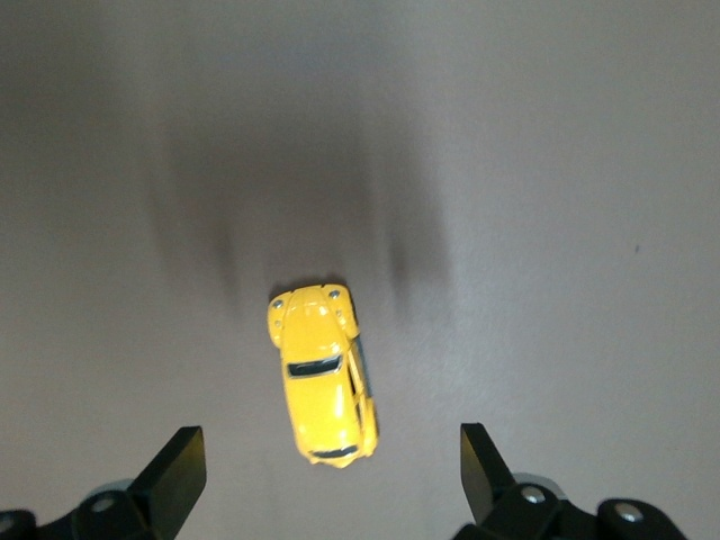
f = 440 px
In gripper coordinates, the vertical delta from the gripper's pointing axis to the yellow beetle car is 0.3 centimetres up.
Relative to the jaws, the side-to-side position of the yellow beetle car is 0.9 centimetres left.
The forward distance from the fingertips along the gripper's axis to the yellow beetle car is 4.9 centimetres.
